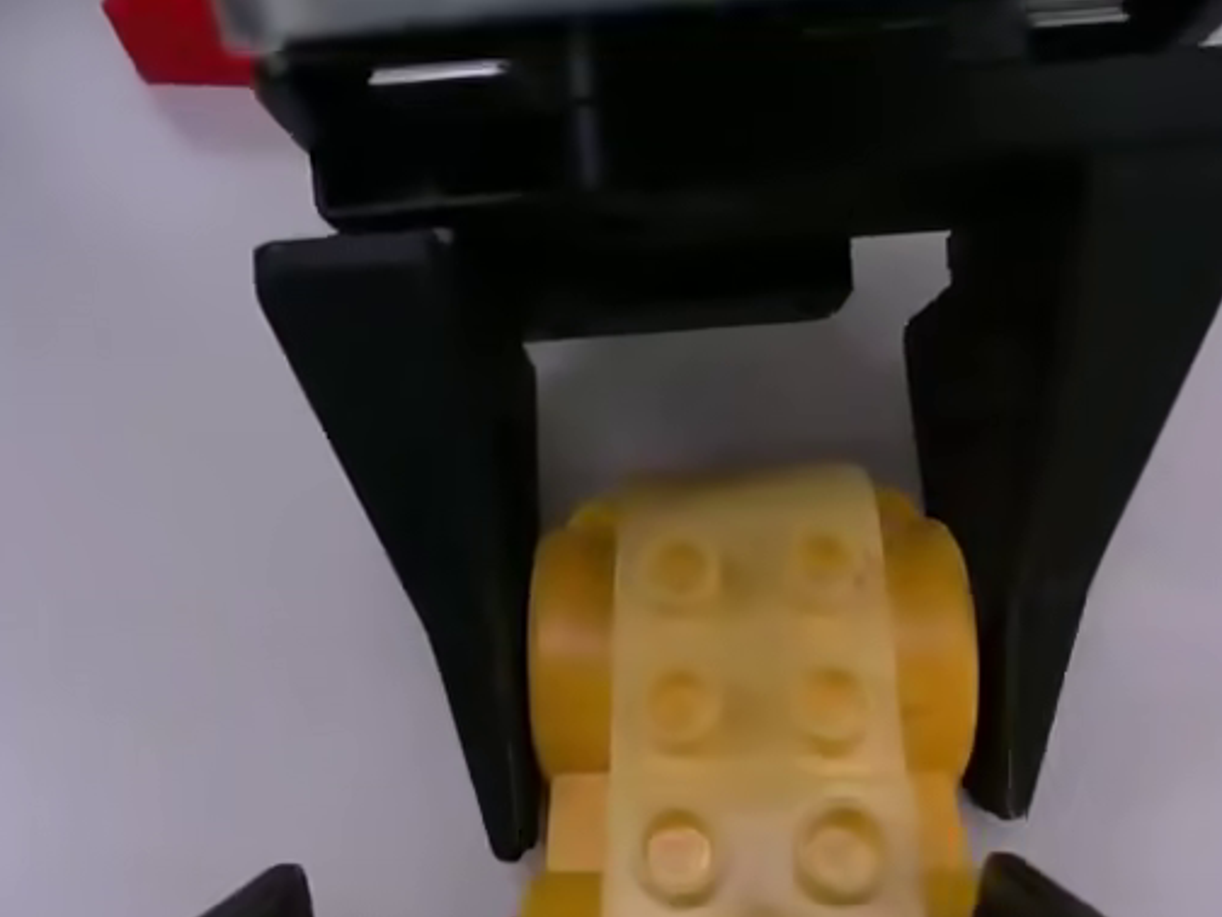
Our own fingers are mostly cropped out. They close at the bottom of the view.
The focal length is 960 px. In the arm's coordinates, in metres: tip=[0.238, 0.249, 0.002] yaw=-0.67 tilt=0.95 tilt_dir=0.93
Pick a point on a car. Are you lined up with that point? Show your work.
Car: pixel (769, 772)
Where the gripper would land if lowered straight down: (647, 915)
Offset right in the picture ≈ 0.013 m
Offset up in the picture ≈ 0.014 m
Picture right, in the arm's axes = (cos(yaw), sin(yaw)) = (cos(-0.67), sin(-0.67)) = (0.784, -0.621)
Picture up, in the arm's axes = (-sin(yaw), cos(yaw)) = (0.621, 0.784)
Move = offset right × picture right + offset up × picture up = 0.013 × (0.784, -0.621) + 0.014 × (0.621, 0.784) = (0.019, 0.003) m
Target = tip + move = (0.238, 0.249) + (0.019, 0.003) = (0.257, 0.252) m
Length of the move = √(0.019² + 0.003²) = 0.019 m
Lined up (within 0.02 m)? 0.019 < 0.02, so yes
